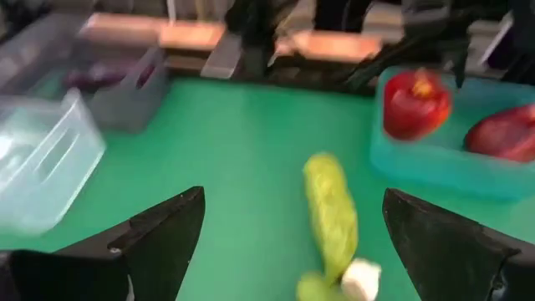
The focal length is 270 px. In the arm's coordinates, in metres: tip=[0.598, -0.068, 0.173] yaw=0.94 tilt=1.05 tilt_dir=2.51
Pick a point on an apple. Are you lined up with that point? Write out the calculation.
Apple: at (416, 104)
Where the gripper would land if it went straight down: (283, 299)
Error right in the image ≈ 0.146 m
Error up in the image ≈ 0.167 m
Image right, in the arm's axes = (cos(yaw), sin(yaw)) = (cos(0.94), sin(0.94)) = (0.590, 0.808)
Image up, in the arm's axes = (-sin(yaw), cos(yaw)) = (-0.808, 0.590)
Move = error right · image right + error up · image up = 0.146 · (0.590, 0.808) + 0.167 · (-0.808, 0.590) = (-0.049, 0.216) m
New position = tip + move = (0.598, -0.068) + (-0.049, 0.216) = (0.549, 0.148) m
Distance to move = √((-0.049)² + 0.216²) = 0.221 m
Lined up (within 0.02 m)? 0.221 ≥ 0.02, so no
